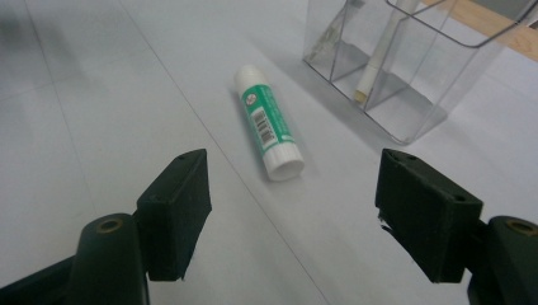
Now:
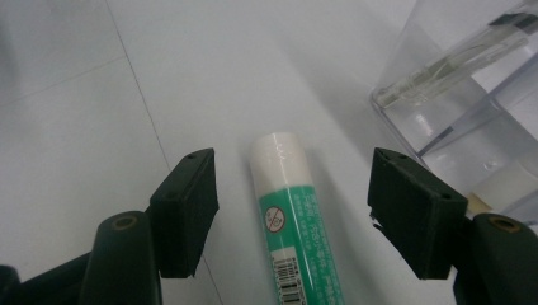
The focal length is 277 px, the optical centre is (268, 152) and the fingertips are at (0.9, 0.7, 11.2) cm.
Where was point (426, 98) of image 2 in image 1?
[327, 48]
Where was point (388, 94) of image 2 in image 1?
[310, 54]
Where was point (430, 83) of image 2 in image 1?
[326, 39]
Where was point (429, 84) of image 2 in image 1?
[326, 40]
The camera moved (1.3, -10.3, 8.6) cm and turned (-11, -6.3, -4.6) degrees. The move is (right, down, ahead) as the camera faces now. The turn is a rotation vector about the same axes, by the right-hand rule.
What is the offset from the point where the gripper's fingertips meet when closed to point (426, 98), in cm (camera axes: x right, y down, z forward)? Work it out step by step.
Match in image 1: (327, 48)
Lens distortion: small
Corrected for the turn = (327, 48) rotated by (11, 6.3, 4.6) degrees = (379, -16)
Disparity in y = -16 − 98 = -114 px
Pixels from centre = -16 − 152 = -168 px
Depth = (focal length × move down − pixels from centre × move ahead) ÷ disparity = (277 × (-10.3) − (-168) × 8.6) ÷ (-114) = (-2853.1 − (-1444.8)) ÷ (-114) = -1408.3 ÷ (-114) = 12.4 cm
Right of the camera = (x − centre x) × depth ÷ focal length = (426 − 268) × 12.4 ÷ 277 = 7.1 cm
Down from the camera = (y − centre y) × depth ÷ focal length = (98 − 152) × 12.4 ÷ 277 = -2.4 cm
Offset = (right, down, depth) − fingertips = (7.1, -2.4, 12.4) − (0.9, 0.7, 11.2) = (6.2, -3.1, 1.2) cm
Is that point where the fingertips would close? no
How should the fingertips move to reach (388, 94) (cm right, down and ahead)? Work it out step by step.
Match in image 1: (310, 54)
Lens distortion: small
Corrected for the turn = (310, 54) rotated by (11, 6.3, 4.6) degrees = (359, -9)
Disparity in y = -9 − 94 = -103 px
Pixels from centre = -9 − 152 = -161 px
Depth = (focal length × move down − pixels from centre × move ahead) ÷ disparity = (277 × (-10.3) − (-161) × 8.6) ÷ (-103) = (-2853.1 − (-1384.6)) ÷ (-103) = -1468.5 ÷ (-103) = 14.3 cm
Right of the camera = (x − centre x) × depth ÷ focal length = (388 − 268) × 14.3 ÷ 277 = 6.2 cm
Down from the camera = (y − centre y) × depth ÷ focal length = (94 − 152) × 14.3 ÷ 277 = -3.0 cm
Offset = (right, down, depth) − fingertips = (6.2, -3.0, 14.3) − (0.9, 0.7, 11.2) = (5.3, -3.7, 3.1) cm
Is that point where the fingertips would close? no
